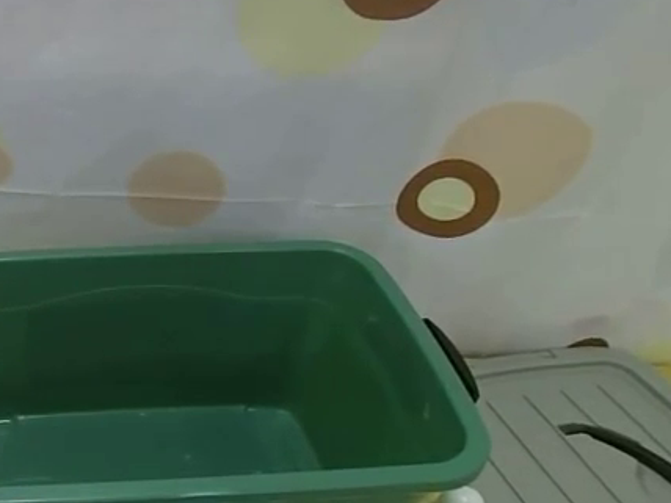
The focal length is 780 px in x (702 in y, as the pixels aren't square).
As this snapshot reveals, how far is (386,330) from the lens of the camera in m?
0.558

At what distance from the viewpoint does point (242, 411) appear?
2.183 ft

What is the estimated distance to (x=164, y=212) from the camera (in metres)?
0.624

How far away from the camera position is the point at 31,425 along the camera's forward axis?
59.9 centimetres

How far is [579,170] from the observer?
67.4 centimetres

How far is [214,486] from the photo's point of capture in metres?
0.392

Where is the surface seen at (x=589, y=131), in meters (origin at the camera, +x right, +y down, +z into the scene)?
(0.165, -0.089, 0.655)

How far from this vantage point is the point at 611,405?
2.508 feet

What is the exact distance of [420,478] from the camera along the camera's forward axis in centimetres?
43.3

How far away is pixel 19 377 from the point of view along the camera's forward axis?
58.2 centimetres

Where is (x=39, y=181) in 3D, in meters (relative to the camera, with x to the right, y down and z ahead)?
(-0.221, -0.065, 0.580)

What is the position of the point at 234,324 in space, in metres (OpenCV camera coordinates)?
(-0.074, 0.062, 0.613)
